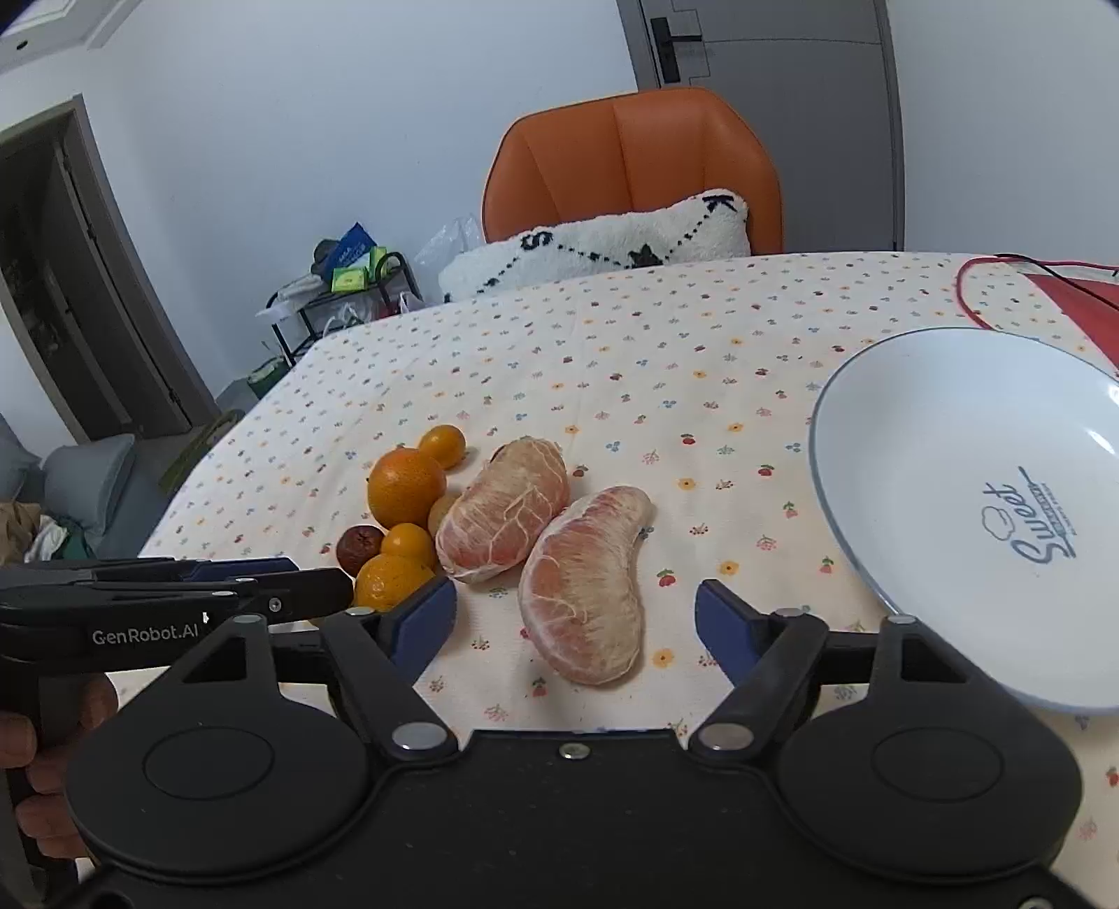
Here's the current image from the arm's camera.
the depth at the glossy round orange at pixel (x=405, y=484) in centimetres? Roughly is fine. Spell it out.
twenty-three centimetres
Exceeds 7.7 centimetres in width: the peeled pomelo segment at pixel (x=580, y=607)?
no
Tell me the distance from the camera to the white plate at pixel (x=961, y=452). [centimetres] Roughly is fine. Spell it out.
nineteen centimetres
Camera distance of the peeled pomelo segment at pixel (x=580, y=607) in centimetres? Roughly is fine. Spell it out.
eighteen centimetres
